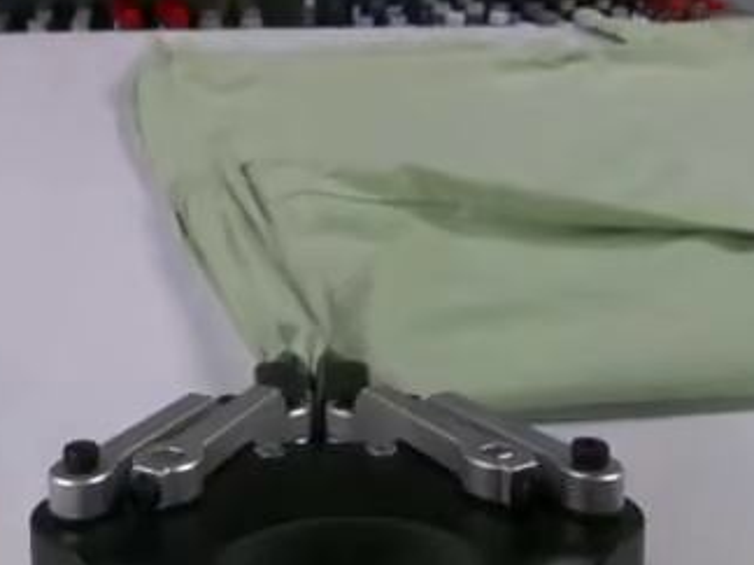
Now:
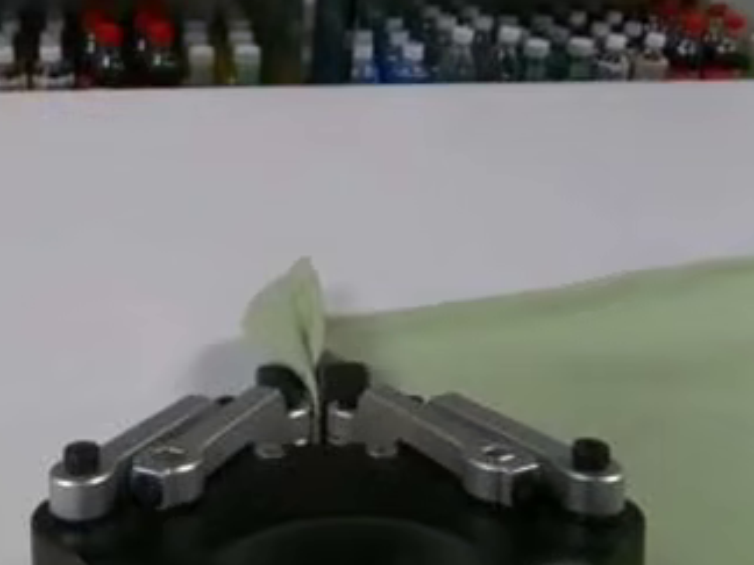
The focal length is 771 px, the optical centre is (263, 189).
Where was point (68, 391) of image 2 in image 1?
[85, 198]
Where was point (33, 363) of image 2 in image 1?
[62, 184]
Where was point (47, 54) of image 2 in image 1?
hidden
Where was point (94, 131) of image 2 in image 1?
[108, 61]
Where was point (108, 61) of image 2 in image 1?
hidden
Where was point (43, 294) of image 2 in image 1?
[69, 150]
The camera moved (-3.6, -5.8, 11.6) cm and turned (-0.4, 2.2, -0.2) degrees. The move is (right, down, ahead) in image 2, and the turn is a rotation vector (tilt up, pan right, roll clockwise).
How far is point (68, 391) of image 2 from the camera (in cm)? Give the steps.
Same point in image 1: (85, 198)
Lens distortion: small
Corrected for the turn = (85, 198) rotated by (0.4, -2.2, 0.2) degrees = (54, 192)
Shift in y = 192 - 391 = -199 px
Pixels from centre = 192 - 189 = 3 px
Depth = (focal length * move down - pixels from centre * move ahead) / shift = (771 * (-5.8) - 3 * 11.6) / (-199) = (-4471.8 - 34.8) / (-199) = -4506.6 / (-199) = 22.6 cm
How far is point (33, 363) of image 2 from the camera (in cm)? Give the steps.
Same point in image 1: (62, 184)
Lens distortion: small
Corrected for the turn = (62, 184) rotated by (0.4, -2.2, 0.2) degrees = (30, 178)
Shift in y = 178 - 363 = -185 px
Pixels from centre = 178 - 189 = -11 px
Depth = (focal length * move down - pixels from centre * move ahead) / shift = (771 * (-5.8) - (-11) * 11.6) / (-185) = (-4471.8 - (-127.6)) / (-185) = -4344.2 / (-185) = 23.5 cm
